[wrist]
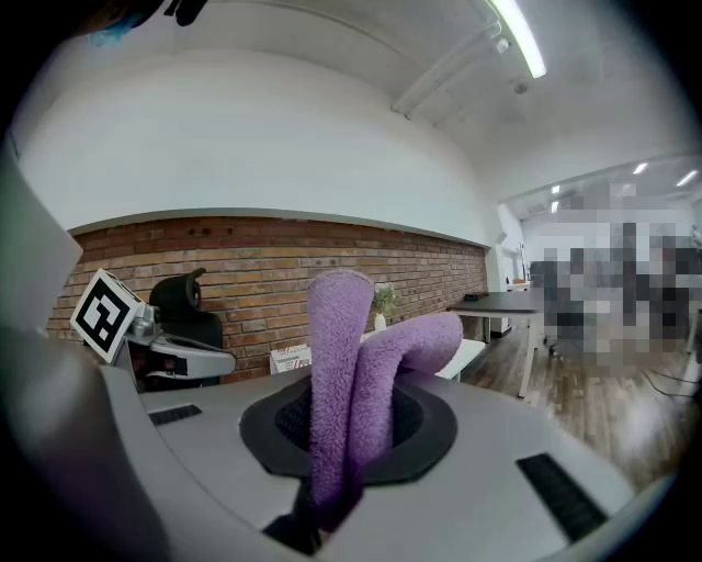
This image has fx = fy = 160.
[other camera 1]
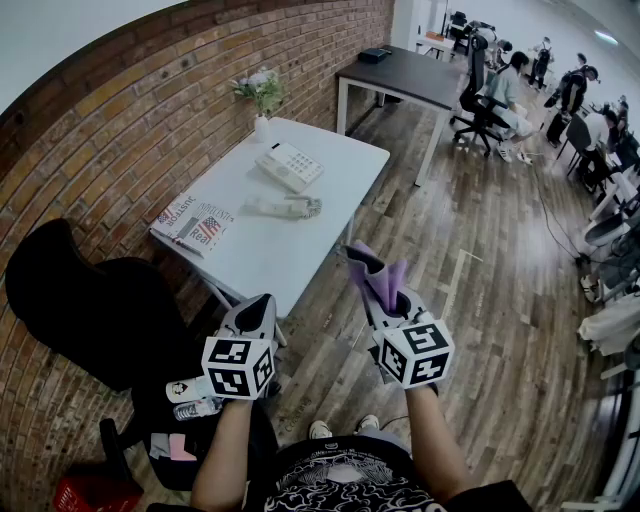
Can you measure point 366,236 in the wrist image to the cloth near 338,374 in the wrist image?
42.4 inches.
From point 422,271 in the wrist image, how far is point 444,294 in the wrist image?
15.7 inches.
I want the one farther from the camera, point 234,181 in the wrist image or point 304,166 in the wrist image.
Point 304,166 in the wrist image.
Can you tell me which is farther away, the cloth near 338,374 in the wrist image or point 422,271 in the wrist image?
Point 422,271 in the wrist image.
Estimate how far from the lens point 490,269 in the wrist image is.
84.6 inches.
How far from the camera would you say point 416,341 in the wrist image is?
2.4 inches.
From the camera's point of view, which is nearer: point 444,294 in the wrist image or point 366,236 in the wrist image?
Point 366,236 in the wrist image.
